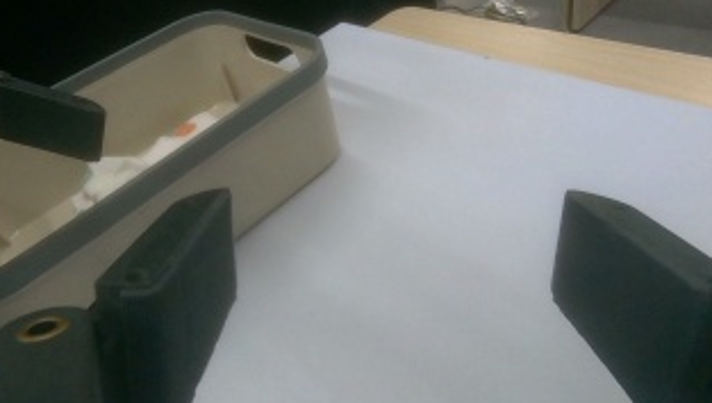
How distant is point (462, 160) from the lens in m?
0.352

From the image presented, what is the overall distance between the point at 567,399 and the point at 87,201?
35.4cm

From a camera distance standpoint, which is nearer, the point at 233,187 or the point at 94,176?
the point at 233,187

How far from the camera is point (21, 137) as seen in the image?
7.73 inches

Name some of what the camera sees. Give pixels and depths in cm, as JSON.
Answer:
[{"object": "bin", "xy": [301, 128], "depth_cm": 33.9}]

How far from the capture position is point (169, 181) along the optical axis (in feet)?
0.915

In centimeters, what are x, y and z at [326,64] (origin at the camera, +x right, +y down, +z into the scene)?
(-2.0, -9.3, 33.3)

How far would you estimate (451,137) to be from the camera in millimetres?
374

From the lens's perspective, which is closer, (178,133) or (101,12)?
(178,133)

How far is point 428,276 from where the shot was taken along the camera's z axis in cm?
28.7

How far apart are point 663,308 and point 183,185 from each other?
263mm

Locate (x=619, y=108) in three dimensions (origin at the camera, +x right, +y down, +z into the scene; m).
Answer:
(0.191, -0.068, 0.357)

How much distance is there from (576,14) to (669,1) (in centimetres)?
36.9

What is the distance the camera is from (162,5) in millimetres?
955

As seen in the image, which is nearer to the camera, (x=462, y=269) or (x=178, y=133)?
(x=462, y=269)

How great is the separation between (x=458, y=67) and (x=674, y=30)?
1549mm

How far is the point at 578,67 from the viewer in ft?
1.441

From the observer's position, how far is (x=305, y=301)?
0.293m
